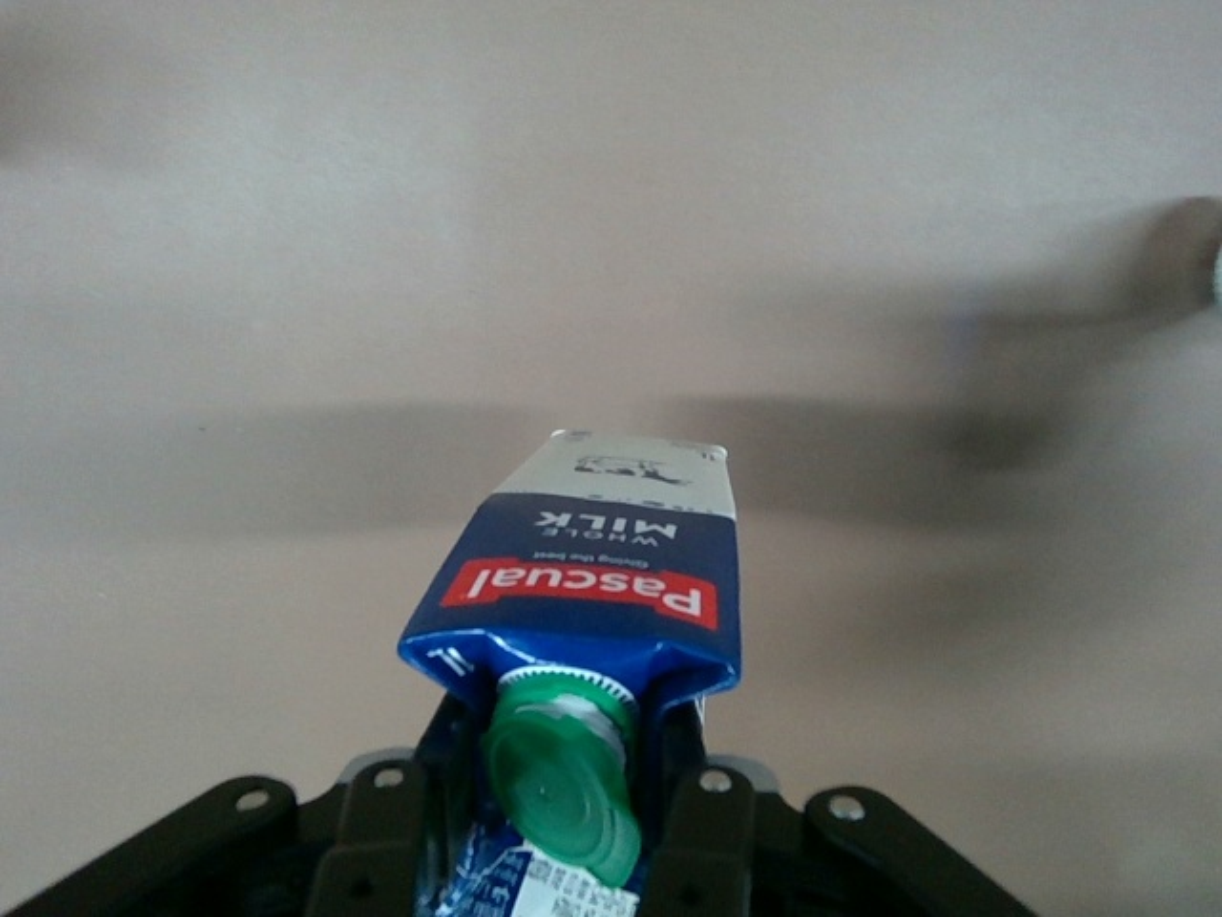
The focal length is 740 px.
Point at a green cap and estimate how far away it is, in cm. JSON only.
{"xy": [558, 740], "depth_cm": 13.2}
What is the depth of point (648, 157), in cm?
44.7
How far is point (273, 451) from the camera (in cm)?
50.2
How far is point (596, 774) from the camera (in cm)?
13.1
